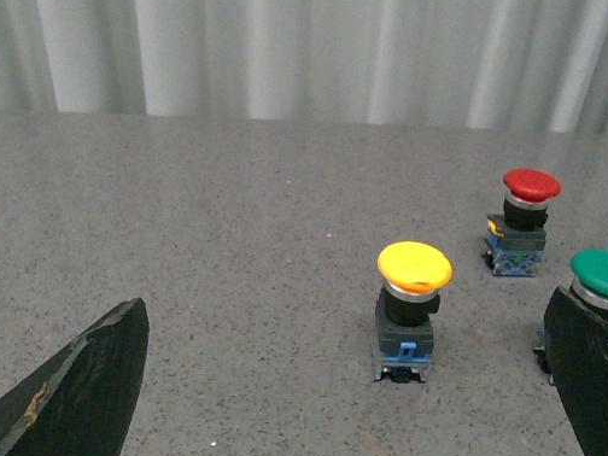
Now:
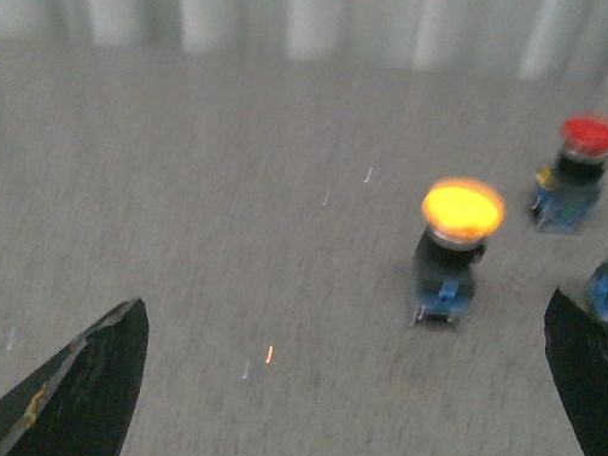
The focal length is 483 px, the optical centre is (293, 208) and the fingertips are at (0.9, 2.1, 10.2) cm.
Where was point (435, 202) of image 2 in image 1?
[388, 259]
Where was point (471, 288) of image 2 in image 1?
[431, 338]
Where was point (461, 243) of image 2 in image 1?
[418, 295]
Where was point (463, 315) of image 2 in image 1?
[427, 364]
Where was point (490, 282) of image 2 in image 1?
[452, 329]
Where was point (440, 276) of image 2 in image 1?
[401, 329]
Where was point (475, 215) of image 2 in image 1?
[427, 270]
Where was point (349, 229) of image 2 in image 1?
[313, 285]
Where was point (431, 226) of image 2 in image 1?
[388, 281]
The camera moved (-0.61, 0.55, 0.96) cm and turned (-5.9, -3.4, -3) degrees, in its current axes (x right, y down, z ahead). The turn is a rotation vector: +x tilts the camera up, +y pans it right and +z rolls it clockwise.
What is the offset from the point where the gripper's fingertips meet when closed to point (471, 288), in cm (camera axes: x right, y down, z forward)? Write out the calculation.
In image 1: (431, 338)
Lens distortion: small
Corrected for the turn = (431, 338) rotated by (5.9, 3.4, 3) degrees = (453, 295)
Parallax in x = 453 - 471 = -18 px
Pixels from centre = 453 - 293 = 160 px
Depth = (focal length · move right - pixels from centre · move ahead) / parallax = (483 · (-0.61) - 160 · 0.96) / (-18) = (-294.63 - 153.6) / (-18) = -448.23 / (-18) = 24.9 cm
Right of the camera = (x - centre x) · depth / focal length = (471 - 293) · 24.9 / 483 = 9.2 cm
Down from the camera = (y - centre y) · depth / focal length = (288 - 208) · 24.9 / 483 = 4.1 cm
From the fingertips = (right, down, depth) - fingertips = (9.2, 4.1, 24.9) - (0.9, 2.1, 10.2) = (8.3, 2.0, 14.7) cm
Between the fingers? no
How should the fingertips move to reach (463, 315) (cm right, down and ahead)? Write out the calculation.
In image 1: (427, 364)
Lens distortion: small
Corrected for the turn = (427, 364) rotated by (5.9, 3.4, 3) degrees = (447, 320)
Parallax in x = 447 - 463 = -16 px
Pixels from centre = 447 - 293 = 154 px
Depth = (focal length · move right - pixels from centre · move ahead) / parallax = (483 · (-0.61) - 154 · 0.96) / (-16) = (-294.63 - 147.84) / (-16) = -442.47 / (-16) = 27.7 cm
Right of the camera = (x - centre x) · depth / focal length = (463 - 293) · 27.7 / 483 = 9.7 cm
Down from the camera = (y - centre y) · depth / focal length = (315 - 208) · 27.7 / 483 = 6.1 cm
From the fingertips = (right, down, depth) - fingertips = (9.7, 6.1, 27.7) - (0.9, 2.1, 10.2) = (8.8, 4.0, 17.5) cm
Between the fingers? no
